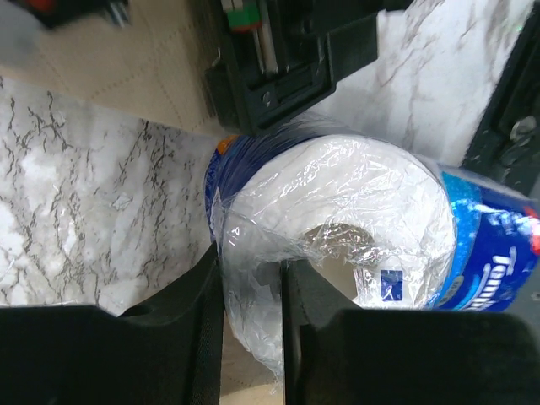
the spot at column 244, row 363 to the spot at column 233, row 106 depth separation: 5.4 cm.
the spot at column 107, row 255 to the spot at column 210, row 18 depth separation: 10.9 cm.
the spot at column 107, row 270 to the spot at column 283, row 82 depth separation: 10.6 cm.
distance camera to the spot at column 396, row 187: 13.6 cm.
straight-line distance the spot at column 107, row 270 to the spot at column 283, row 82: 17.3 cm.
